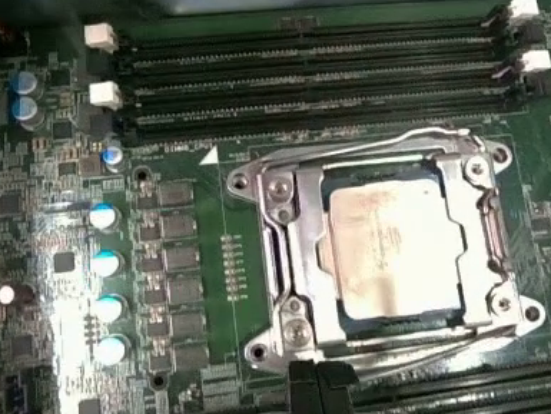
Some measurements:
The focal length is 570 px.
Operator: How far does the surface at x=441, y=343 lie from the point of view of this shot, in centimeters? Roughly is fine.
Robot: Roughly 19 cm
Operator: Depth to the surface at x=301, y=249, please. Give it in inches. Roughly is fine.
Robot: Roughly 7 in
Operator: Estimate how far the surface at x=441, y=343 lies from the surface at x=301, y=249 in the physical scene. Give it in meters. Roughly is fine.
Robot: Roughly 0.06 m
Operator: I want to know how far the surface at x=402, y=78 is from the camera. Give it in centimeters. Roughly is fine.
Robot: Roughly 20 cm
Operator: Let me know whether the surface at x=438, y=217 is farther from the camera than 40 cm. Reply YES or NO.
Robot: NO
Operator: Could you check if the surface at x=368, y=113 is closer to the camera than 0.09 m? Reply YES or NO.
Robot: NO
